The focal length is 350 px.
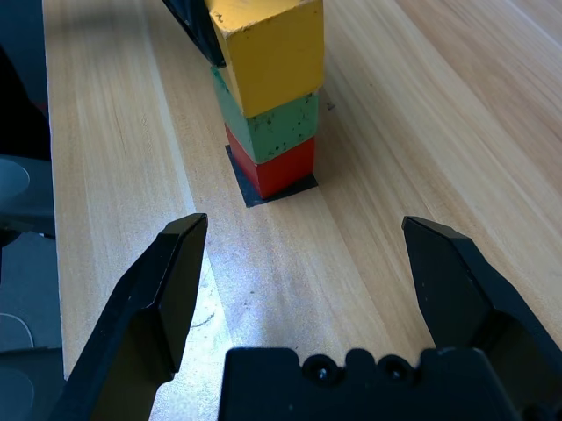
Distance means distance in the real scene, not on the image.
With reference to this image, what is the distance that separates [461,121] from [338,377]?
0.754 feet

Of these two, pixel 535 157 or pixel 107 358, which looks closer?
pixel 107 358

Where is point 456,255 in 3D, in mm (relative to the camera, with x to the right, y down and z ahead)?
(50, 13, 97)

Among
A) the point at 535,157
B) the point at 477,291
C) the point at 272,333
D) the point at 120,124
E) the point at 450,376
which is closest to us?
the point at 450,376

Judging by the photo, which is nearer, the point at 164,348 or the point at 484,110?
the point at 164,348

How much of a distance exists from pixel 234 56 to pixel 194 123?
0.13 meters

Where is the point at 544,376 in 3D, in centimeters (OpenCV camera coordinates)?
(5.4, 3.4, 7.0)

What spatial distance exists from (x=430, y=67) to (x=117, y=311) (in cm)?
27.5

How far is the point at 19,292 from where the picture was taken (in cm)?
114.1

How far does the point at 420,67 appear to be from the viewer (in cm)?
26.6

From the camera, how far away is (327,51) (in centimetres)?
28.6

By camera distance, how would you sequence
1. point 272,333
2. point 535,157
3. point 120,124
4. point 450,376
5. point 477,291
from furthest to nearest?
1. point 120,124
2. point 535,157
3. point 272,333
4. point 477,291
5. point 450,376

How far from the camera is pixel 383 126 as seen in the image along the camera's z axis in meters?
0.24

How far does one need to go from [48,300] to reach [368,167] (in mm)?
1244

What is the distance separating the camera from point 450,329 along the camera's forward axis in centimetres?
9.7

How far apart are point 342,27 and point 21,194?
388 mm

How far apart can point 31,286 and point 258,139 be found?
129.8cm

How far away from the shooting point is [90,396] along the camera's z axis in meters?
0.06

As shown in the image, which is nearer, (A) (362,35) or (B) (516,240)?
(B) (516,240)

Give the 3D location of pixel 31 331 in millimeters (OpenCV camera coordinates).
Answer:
(-770, 382, 1078)

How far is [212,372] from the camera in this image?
17.7 centimetres

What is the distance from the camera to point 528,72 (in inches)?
9.95

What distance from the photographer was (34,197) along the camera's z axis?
1.312 ft
